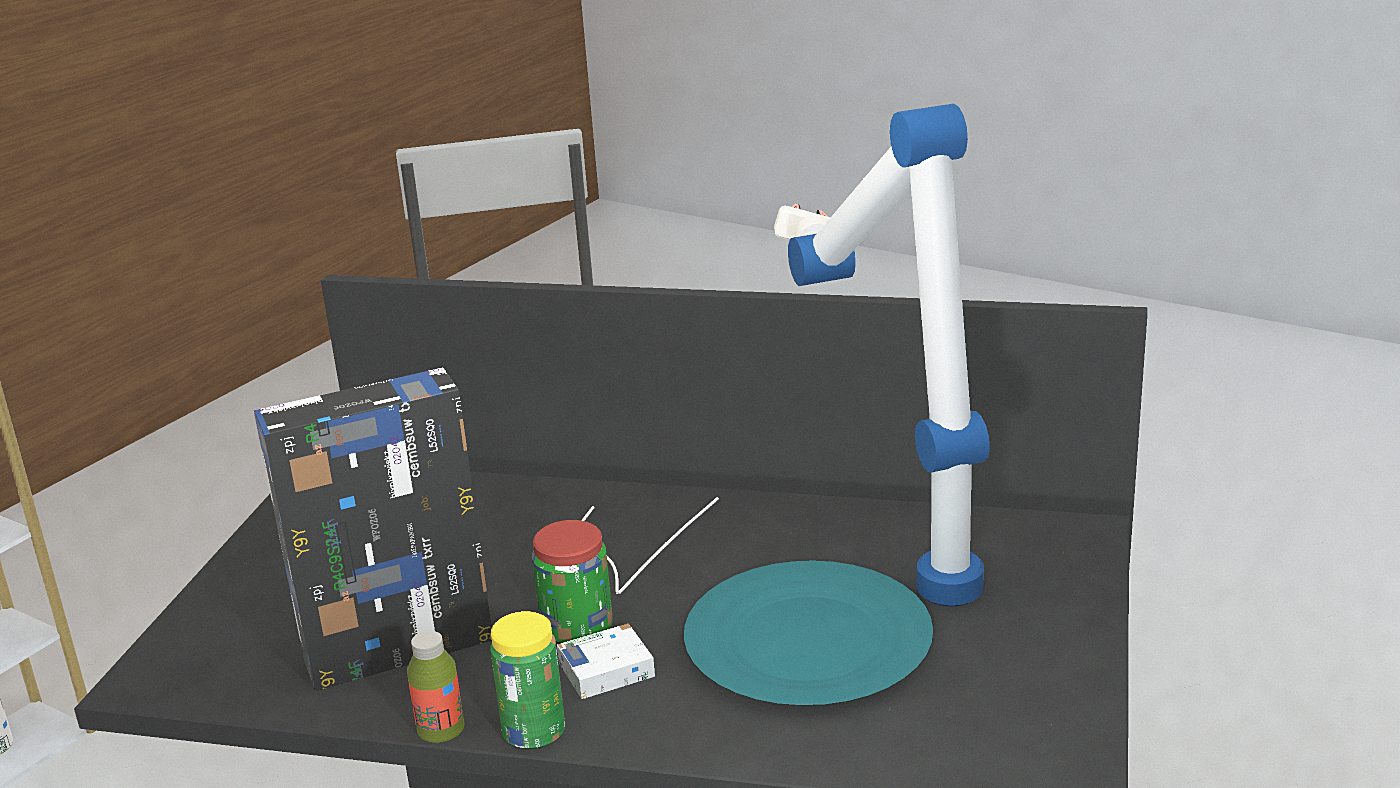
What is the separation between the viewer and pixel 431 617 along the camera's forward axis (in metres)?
1.73

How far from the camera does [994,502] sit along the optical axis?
2.14 m

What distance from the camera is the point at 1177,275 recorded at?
4690 mm

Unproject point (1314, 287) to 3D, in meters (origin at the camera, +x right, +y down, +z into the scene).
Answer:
(1.685, -0.292, 4.477)

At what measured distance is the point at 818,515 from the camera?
1.96m

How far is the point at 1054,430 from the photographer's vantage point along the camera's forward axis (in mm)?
2070

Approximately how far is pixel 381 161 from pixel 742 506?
3.16 metres

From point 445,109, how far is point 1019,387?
3342mm

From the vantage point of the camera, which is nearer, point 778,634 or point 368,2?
point 778,634

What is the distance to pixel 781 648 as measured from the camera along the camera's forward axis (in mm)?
1720

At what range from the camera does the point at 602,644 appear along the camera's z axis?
1708 millimetres

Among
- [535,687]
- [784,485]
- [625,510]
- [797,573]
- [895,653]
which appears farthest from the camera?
[784,485]

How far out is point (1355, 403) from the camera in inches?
162.33

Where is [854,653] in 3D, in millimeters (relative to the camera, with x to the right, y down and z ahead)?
(161, 271, 1705)

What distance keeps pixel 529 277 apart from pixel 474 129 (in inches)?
19.72

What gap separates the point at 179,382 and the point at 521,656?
3125mm

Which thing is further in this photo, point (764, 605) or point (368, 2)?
point (368, 2)

